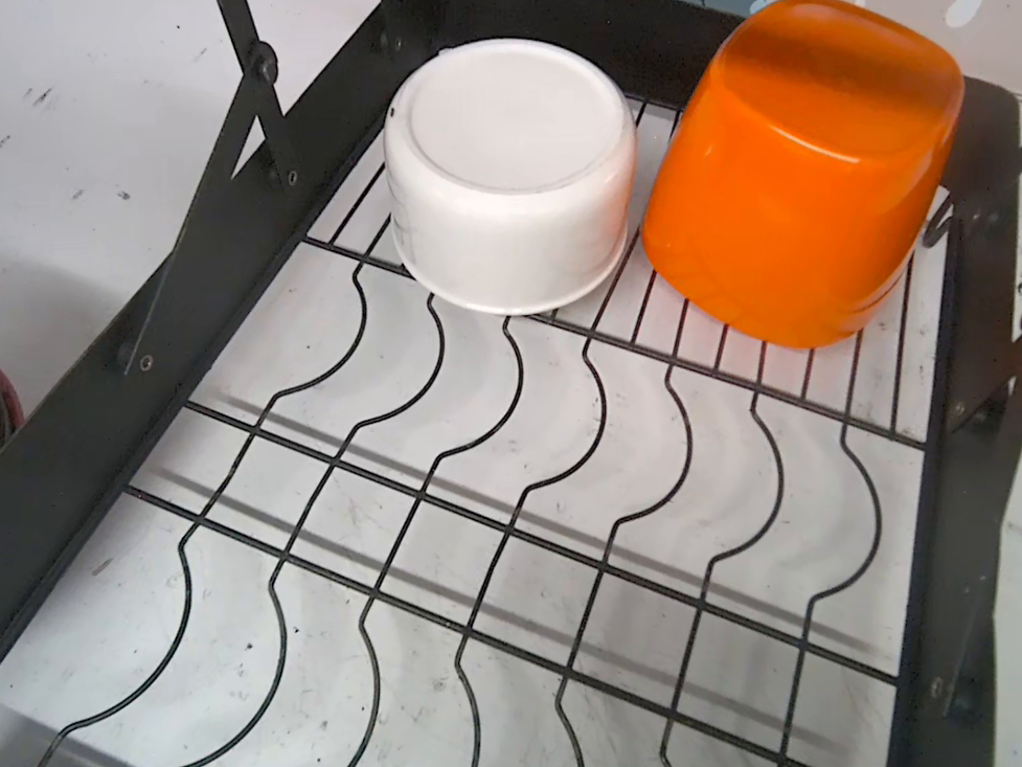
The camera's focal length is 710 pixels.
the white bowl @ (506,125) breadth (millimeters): 94
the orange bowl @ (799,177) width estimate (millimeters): 95
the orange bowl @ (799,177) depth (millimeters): 245
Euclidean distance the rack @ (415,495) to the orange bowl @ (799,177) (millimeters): 174
